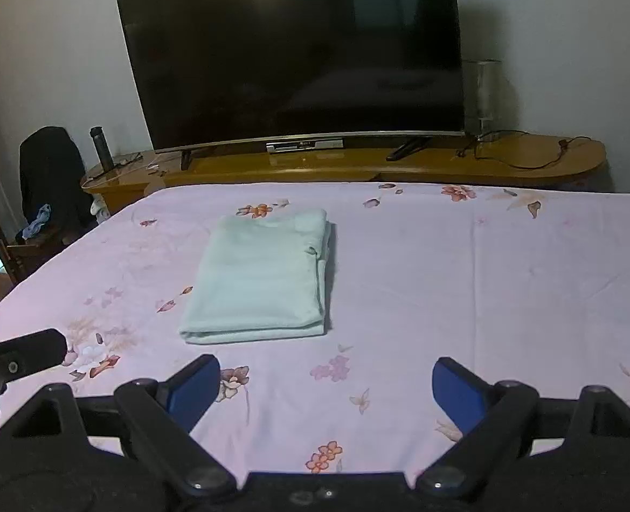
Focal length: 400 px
> Of the two, the spot at [17, 79] and the spot at [425, 429], which one is farther back?
the spot at [17, 79]
> What's the depth of the spot at [278, 330] in this frame?
19.1 inches
> Let me know the depth of the spot at [427, 225].
25.5 inches
